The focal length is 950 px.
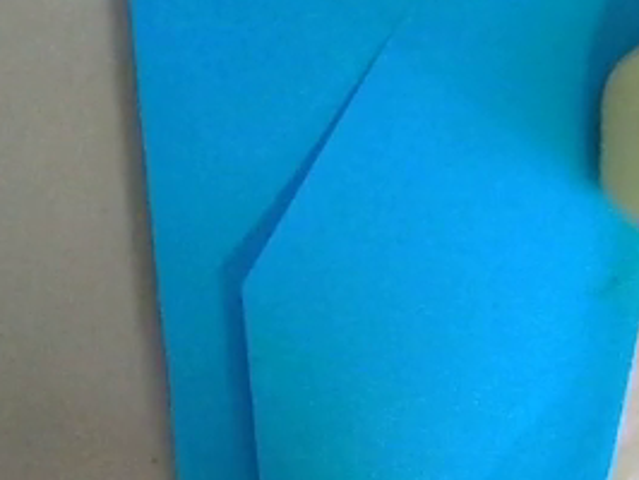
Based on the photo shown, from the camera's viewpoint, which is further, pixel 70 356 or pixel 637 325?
pixel 637 325

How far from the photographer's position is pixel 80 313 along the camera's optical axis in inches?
2.91

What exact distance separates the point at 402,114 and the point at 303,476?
0.034m

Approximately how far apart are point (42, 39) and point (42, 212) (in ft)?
0.040

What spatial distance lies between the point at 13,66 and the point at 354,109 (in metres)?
0.028

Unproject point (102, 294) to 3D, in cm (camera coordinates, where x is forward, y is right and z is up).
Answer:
(7.5, -1.6, -0.4)

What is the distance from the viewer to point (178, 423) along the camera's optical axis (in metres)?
0.078

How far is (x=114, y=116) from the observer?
0.244 feet

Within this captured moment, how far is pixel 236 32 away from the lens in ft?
0.256

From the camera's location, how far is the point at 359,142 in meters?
0.084

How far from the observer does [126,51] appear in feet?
0.244

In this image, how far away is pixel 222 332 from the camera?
79 mm

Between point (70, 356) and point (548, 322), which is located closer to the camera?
point (70, 356)

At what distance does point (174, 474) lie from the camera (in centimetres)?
7.8

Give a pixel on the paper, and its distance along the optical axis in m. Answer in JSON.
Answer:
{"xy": [397, 219], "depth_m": 0.086}

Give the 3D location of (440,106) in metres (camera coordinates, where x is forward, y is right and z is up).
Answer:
(0.088, 0.011, 0.012)

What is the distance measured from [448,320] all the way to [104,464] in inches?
1.33
